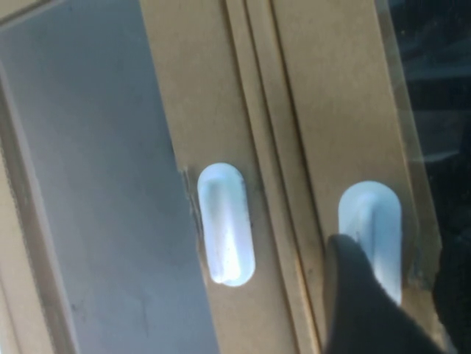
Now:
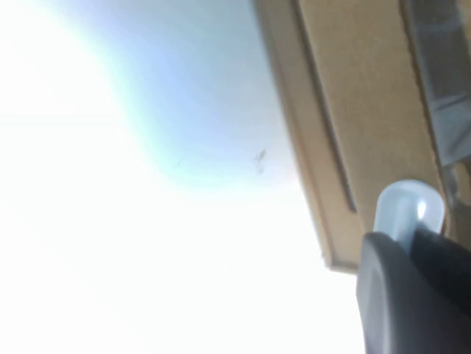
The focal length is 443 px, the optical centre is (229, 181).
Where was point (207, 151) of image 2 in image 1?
out of view
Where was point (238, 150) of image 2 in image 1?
out of view
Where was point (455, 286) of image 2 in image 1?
on the gripper
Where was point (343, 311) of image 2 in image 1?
out of view
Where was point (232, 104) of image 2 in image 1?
out of view
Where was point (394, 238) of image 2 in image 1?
moved
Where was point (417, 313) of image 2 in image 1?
on the gripper
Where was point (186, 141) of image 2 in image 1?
out of view
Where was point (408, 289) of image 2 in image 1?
on the gripper
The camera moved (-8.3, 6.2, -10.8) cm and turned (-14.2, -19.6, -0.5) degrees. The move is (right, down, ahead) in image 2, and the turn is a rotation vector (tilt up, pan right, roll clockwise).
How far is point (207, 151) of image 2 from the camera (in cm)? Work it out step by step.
Match in image 1: out of view, so can't triangulate
Depth: about 28.1 cm
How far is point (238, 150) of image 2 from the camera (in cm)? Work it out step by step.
Match in image 1: out of view, so can't triangulate
Depth: about 29.8 cm
